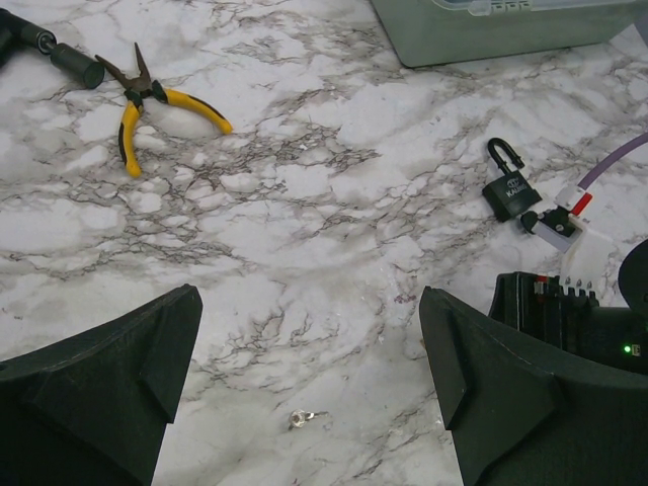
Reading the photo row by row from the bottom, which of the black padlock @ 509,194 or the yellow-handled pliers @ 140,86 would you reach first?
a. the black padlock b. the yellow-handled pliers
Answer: a
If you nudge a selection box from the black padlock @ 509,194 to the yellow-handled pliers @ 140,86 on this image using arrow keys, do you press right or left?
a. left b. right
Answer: a
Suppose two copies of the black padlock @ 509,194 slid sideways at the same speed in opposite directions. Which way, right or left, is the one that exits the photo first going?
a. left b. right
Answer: b
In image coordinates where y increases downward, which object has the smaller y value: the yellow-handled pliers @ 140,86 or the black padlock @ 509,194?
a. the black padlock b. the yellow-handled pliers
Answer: b
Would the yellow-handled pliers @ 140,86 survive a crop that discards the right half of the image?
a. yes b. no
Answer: a
